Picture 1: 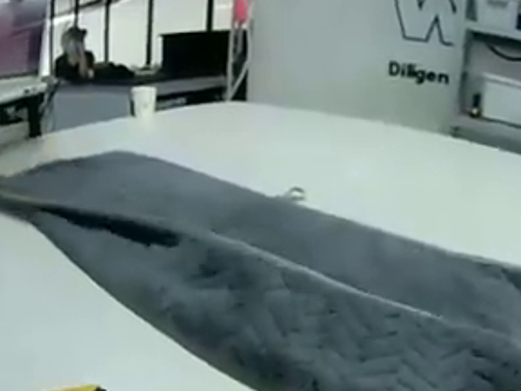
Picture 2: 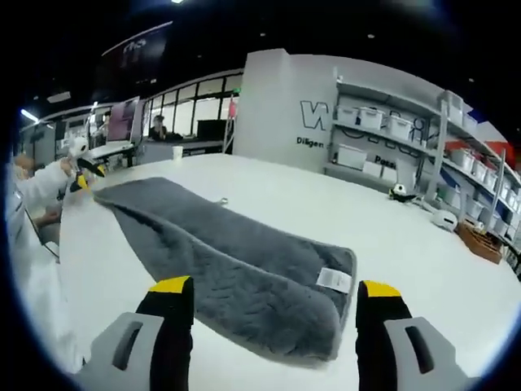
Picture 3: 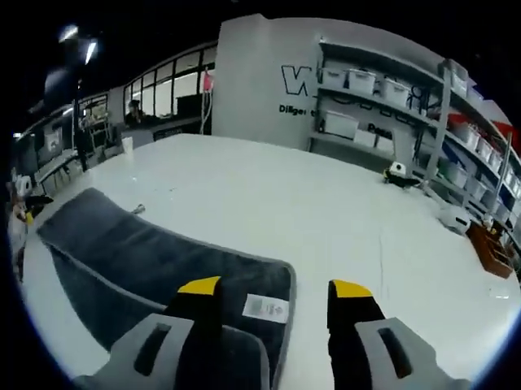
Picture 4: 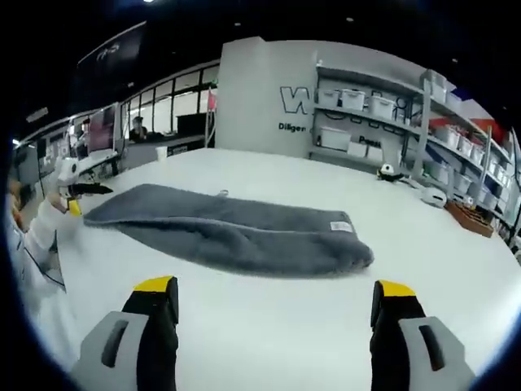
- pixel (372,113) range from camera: 1.57 metres
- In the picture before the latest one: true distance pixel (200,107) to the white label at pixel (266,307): 3.80 metres
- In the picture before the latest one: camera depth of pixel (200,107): 2.98 metres
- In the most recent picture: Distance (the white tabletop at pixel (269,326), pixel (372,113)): 2.21 metres
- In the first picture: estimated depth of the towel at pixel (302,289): 0.26 metres
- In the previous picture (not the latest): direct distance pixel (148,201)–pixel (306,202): 0.38 metres
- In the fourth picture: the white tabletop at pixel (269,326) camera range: 0.17 metres
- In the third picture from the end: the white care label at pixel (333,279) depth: 0.23 metres
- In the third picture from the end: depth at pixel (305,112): 2.44 metres
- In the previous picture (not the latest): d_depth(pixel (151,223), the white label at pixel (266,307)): 0.10 metres
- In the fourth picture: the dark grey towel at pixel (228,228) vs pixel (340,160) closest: the dark grey towel at pixel (228,228)
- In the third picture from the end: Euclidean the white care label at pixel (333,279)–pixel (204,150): 2.81 metres
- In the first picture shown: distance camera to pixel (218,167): 0.59 metres
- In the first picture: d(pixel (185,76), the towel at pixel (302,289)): 2.92 metres
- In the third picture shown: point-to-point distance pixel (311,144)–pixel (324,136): 0.58 metres
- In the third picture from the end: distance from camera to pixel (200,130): 3.77 metres
